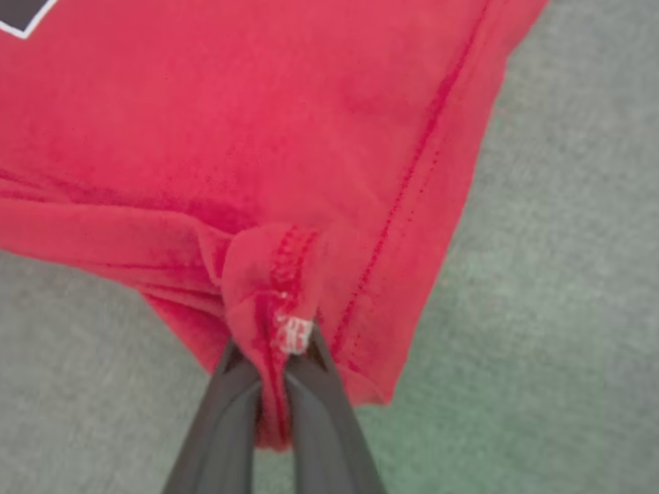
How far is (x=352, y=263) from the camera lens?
11.7 cm

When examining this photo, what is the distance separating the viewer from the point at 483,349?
5.11 inches

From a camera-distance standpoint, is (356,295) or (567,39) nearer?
(356,295)

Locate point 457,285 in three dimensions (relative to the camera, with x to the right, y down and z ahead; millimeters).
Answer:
(36, 11, 132)

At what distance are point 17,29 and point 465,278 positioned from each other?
161 mm

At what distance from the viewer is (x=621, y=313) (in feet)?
0.44

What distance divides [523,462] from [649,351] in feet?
0.15

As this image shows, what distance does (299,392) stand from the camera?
7.2cm

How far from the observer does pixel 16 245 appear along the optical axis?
11.7 centimetres

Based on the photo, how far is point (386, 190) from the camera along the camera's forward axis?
12.2 cm

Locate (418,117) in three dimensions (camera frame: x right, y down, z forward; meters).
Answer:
(0.025, -0.037, 0.126)

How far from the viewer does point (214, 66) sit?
12.5 centimetres

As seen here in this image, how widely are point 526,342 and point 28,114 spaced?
0.534ft

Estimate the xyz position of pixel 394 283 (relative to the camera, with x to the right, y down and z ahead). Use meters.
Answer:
(0.017, 0.009, 0.120)

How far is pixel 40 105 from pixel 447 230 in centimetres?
12.8

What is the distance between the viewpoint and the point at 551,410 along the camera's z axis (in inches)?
5.07

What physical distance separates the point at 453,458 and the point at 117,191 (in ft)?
0.39

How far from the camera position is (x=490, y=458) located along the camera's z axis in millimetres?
127

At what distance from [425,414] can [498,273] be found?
1.75 inches
